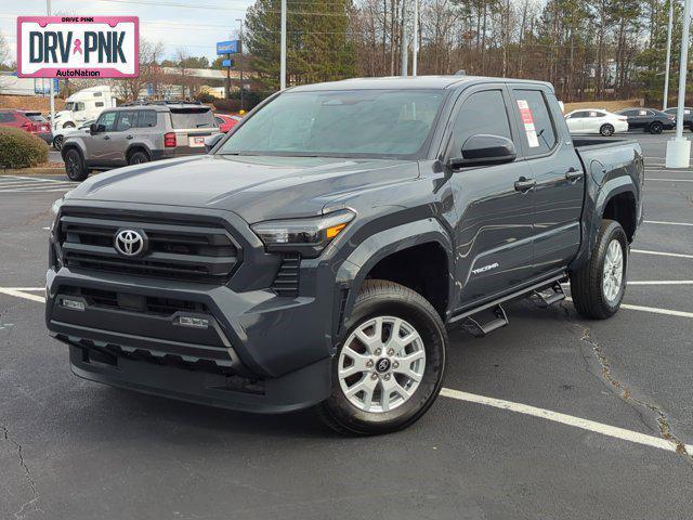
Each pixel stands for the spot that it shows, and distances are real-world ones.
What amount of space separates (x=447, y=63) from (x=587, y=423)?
239ft

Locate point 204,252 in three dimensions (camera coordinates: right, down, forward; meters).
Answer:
(-0.66, -0.03, 3.97)

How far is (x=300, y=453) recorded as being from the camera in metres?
4.23

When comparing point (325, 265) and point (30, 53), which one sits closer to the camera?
point (325, 265)

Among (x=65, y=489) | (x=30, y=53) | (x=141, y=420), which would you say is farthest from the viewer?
(x=30, y=53)

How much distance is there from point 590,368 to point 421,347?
171 centimetres

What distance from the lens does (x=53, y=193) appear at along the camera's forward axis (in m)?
17.9

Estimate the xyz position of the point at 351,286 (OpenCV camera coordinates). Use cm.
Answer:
(2, 13, 409)

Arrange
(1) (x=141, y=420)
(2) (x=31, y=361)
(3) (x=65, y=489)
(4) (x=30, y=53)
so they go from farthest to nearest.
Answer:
(4) (x=30, y=53), (2) (x=31, y=361), (1) (x=141, y=420), (3) (x=65, y=489)

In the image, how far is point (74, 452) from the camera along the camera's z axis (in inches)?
167

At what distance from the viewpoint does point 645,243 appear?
11.0 m

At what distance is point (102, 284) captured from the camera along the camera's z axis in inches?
163

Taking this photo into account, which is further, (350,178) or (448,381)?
(448,381)

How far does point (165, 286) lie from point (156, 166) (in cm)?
123

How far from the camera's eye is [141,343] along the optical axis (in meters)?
4.04

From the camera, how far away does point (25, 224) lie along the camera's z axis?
12.8m

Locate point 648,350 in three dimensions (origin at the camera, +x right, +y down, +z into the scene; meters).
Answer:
(2.16, 0.65, 6.14)

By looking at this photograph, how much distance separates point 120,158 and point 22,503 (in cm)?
1697

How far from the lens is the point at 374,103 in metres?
5.48

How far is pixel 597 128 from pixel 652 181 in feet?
80.3

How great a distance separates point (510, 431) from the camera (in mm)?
4551

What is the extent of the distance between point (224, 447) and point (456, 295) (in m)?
1.57

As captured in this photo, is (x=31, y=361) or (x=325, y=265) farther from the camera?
(x=31, y=361)
